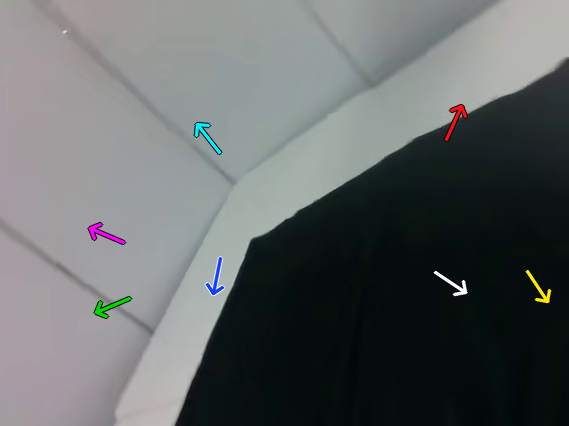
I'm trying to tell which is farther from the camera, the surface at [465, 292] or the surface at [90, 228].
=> surface at [90, 228]
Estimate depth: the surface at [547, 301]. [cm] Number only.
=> 37.3
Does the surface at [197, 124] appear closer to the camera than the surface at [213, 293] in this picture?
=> no
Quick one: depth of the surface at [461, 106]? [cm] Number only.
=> 68.8
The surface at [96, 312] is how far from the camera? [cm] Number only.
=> 101.9
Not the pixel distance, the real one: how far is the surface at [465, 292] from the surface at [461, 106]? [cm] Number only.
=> 32.8
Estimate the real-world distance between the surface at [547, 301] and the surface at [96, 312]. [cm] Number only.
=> 85.1
